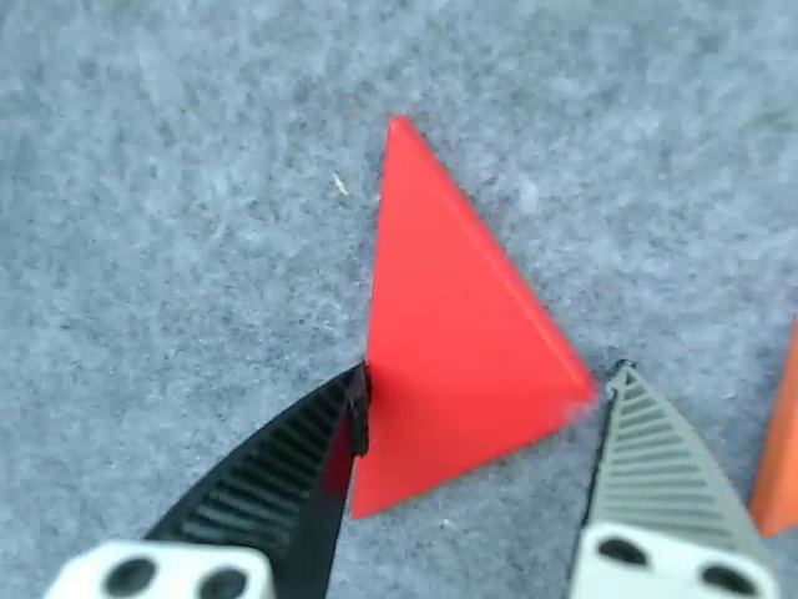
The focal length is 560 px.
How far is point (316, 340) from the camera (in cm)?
13.7
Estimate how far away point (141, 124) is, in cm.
12.5
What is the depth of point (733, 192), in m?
0.110
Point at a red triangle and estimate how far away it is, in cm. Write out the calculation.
Position in the image: (475, 373)
Endpoints: (371, 316), (560, 334)
Apparent size = sqrt((560 - 371)**2 + (334 - 316)**2) = 190 px
Actual size ~ 4.1 cm
Distance = focal length * actual size / apparent size = 560 * 4.1 / 190 = 12.1 cm
